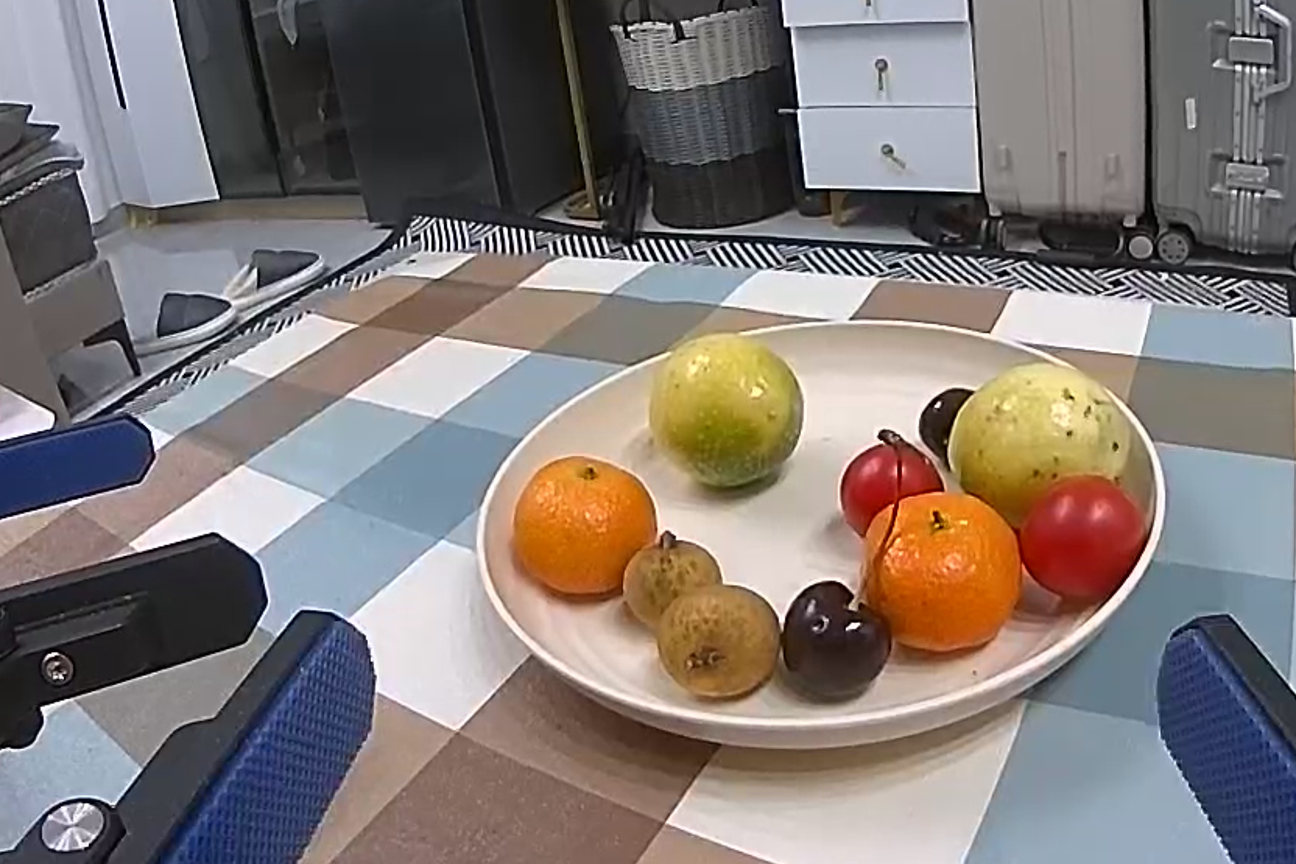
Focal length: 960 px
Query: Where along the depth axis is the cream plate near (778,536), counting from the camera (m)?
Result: 0.286 meters
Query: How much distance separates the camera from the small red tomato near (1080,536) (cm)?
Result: 22.2 centimeters
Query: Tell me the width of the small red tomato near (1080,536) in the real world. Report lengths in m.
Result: 0.030 meters
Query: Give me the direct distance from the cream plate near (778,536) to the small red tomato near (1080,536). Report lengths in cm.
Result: 9.7 centimeters
